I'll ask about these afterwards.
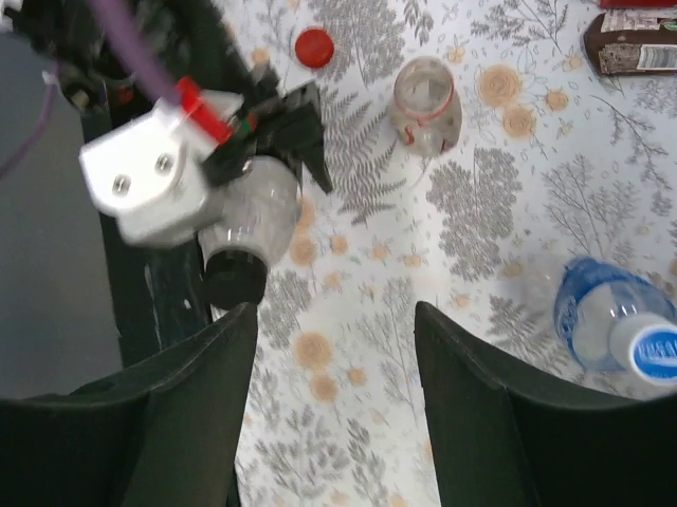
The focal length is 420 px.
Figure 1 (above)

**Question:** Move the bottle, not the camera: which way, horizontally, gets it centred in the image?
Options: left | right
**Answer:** left

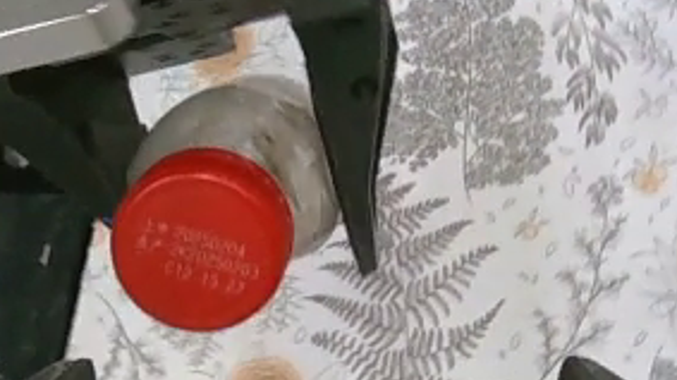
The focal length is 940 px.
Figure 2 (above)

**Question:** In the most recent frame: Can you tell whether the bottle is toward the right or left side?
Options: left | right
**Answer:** left

